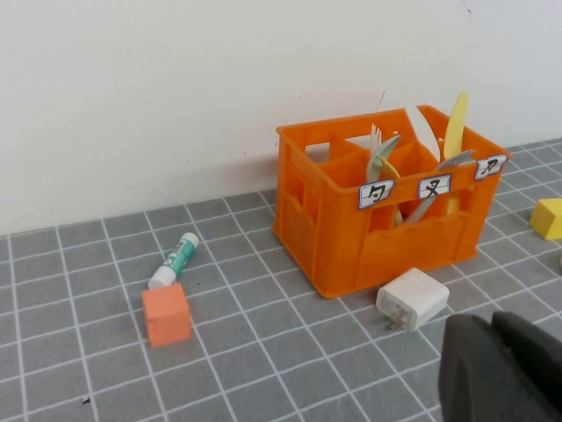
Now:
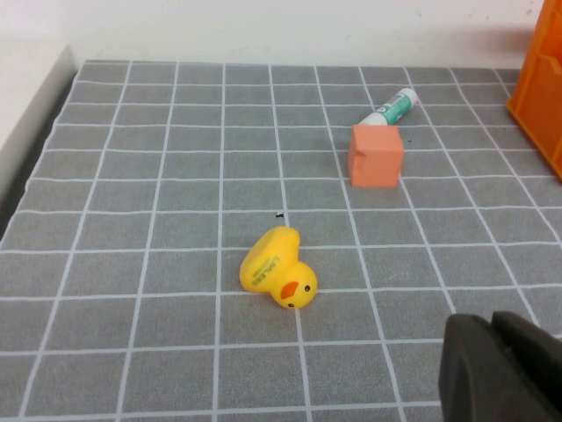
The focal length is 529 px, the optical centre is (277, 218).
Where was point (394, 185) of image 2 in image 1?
[189, 335]
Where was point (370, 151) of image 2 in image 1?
[160, 317]
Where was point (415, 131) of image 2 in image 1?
[202, 271]
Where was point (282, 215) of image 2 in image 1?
[88, 401]
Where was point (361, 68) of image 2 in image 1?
[146, 212]
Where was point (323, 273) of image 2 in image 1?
out of view
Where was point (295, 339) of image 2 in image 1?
out of view
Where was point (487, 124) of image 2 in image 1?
[260, 250]
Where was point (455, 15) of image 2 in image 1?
[217, 156]
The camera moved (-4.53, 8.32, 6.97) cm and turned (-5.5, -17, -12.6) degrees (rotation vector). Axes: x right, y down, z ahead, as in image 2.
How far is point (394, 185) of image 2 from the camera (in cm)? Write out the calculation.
Match in image 1: (189, 335)
Lens distortion: small
With the camera's turn undone = (189, 335) rotated by (5.5, 17, 12.6) degrees = (329, 277)
Shift in y = 277 − 185 = 92 px
Pixels from centre = 277 − 218 = 59 px
Depth = (focal length × move down − pixels from centre × move ahead) / shift = (529 × 8.32 − 59 × 6.97) / 92 = (4401.28 − 411.23) / 92 = 3990.05 / 92 = 43.4 cm
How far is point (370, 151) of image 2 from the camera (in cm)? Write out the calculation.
Match in image 1: (160, 317)
Lens distortion: small
With the camera's turn undone = (160, 317) rotated by (5.5, 17, 12.6) degrees = (306, 254)
Shift in y = 254 − 151 = 103 px
Pixels from centre = 254 − 218 = 36 px
Depth = (focal length × move down − pixels from centre × move ahead) / shift = (529 × 8.32 − 36 × 6.97) / 103 = (4401.28 − 250.92) / 103 = 4150.36 / 103 = 40.3 cm
